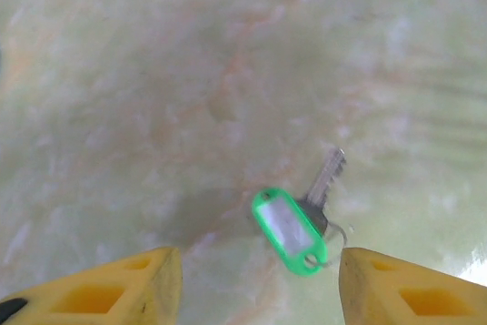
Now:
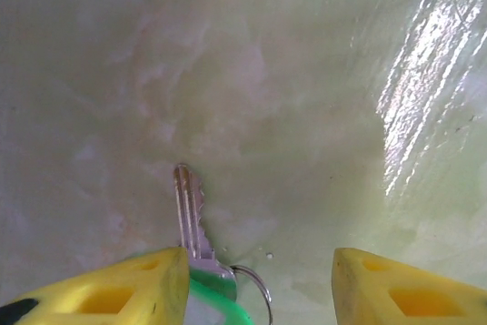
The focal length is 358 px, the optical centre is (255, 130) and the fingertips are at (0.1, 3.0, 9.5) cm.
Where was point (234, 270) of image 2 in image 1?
[329, 223]
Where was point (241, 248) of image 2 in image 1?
[339, 214]
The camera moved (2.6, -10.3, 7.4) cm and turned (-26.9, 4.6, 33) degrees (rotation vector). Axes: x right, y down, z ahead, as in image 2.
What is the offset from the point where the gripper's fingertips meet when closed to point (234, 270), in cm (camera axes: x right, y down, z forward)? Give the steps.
In image 1: (329, 223)
Lens distortion: small
With the camera's turn undone = (329, 223) rotated by (26.9, -4.6, -33) degrees = (292, 13)
Shift in y = 13 - 270 = -257 px
Pixels from centre = 13 - 130 = -117 px
Depth = (focal length × move down - pixels from centre × move ahead) / shift = (358 × (-10.3) - (-117) × 7.4) / (-257) = (-3687.4 - (-865.8)) / (-257) = -2821.6 / (-257) = 11.0 cm
Right of the camera = (x - centre x) × depth / focal length = (234 - 255) × 11.0 / 358 = -0.6 cm
Down from the camera = (y - centre y) × depth / focal length = (270 - 130) × 11.0 / 358 = 4.3 cm
From the fingertips = (right, down, depth) - fingertips = (-0.6, 4.3, 11.0) - (0.1, 3.0, 9.5) = (-0.7, 1.3, 1.5) cm
Between the fingers? no
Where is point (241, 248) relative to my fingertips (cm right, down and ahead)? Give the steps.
In image 1: (339, 214)
Lens distortion: small
With the camera's turn undone = (339, 214) rotated by (26.9, -4.6, -33) degrees = (296, -1)
Shift in y = -1 - 248 = -249 px
Pixels from centre = -1 - 130 = -131 px
Depth = (focal length × move down - pixels from centre × move ahead) / shift = (358 × (-10.3) - (-131) × 7.4) / (-249) = (-3687.4 - (-969.4)) / (-249) = -2718 / (-249) = 10.9 cm
Right of the camera = (x - centre x) × depth / focal length = (241 - 255) × 10.9 / 358 = -0.4 cm
Down from the camera = (y - centre y) × depth / focal length = (248 - 130) × 10.9 / 358 = 3.6 cm
From the fingertips = (right, down, depth) - fingertips = (-0.4, 3.6, 10.9) - (0.1, 3.0, 9.5) = (-0.5, 0.6, 1.4) cm
Between the fingers? maybe
